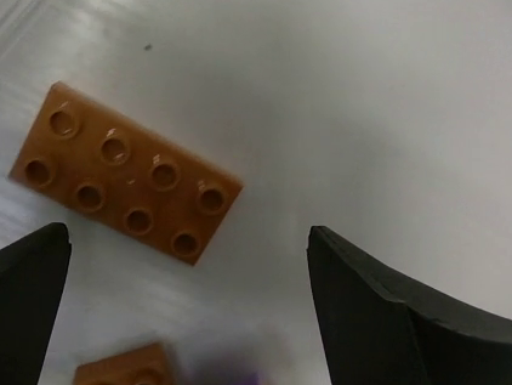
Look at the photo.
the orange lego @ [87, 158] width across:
3.1 cm
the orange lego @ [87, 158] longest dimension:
6.1 cm
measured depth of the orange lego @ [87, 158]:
13.8 cm
